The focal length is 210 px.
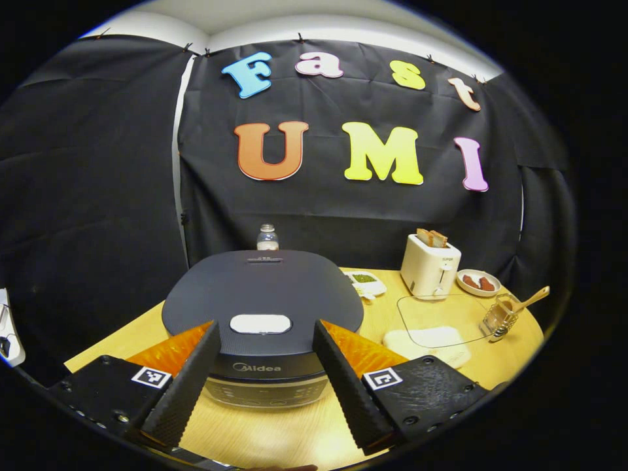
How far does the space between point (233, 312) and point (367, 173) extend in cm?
76.2

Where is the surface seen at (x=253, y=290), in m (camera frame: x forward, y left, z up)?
(0.199, 0.060, -0.064)

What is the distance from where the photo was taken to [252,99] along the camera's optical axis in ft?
2.319

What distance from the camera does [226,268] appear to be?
0.796ft

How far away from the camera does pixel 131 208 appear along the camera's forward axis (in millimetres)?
570

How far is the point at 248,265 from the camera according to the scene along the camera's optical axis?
0.838ft

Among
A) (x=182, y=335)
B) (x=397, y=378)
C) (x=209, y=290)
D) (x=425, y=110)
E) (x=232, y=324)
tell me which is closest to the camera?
(x=397, y=378)

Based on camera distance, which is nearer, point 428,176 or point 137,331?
point 137,331

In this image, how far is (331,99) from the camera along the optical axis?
704 mm

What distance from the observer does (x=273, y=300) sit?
18.6cm

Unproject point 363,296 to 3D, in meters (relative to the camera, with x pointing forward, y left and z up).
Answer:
(0.530, -0.137, -0.183)

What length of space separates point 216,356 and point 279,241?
714mm

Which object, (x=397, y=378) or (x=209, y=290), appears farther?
(x=209, y=290)

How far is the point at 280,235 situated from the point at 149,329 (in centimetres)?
60.2

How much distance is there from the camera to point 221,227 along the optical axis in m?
0.826

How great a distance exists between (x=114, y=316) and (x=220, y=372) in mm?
839

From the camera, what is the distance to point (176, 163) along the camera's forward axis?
761 mm

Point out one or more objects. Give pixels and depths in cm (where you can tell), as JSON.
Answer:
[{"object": "wooden desk", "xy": [277, 434]}, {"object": "bottle", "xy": [267, 237], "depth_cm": 57.2}, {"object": "toaster", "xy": [428, 265], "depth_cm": 47.6}, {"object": "small plate", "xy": [478, 282]}, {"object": "rice cooker", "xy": [263, 307], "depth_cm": 17.3}, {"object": "clear glass lid", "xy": [433, 310]}]
